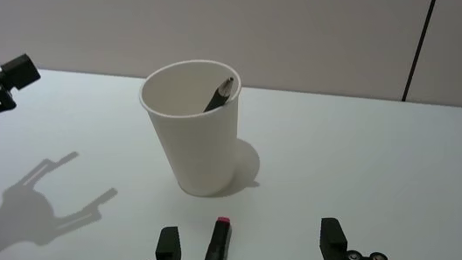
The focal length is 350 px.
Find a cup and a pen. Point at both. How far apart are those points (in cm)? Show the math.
Cup: pixel (198, 140), depth ≈ 27.9 cm
Pen: pixel (221, 94), depth ≈ 26.1 cm
Gap in the image plane ≈ 4.0 cm
Depth gap = 27.9 - 26.1 = 1.8 cm
Straight-line distance = √(gap in the image plane² + depth gap²) = √(4.0² + 1.8²) = 4.4 cm
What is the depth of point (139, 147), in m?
0.410
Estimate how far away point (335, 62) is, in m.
0.428
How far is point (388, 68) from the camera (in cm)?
41.6
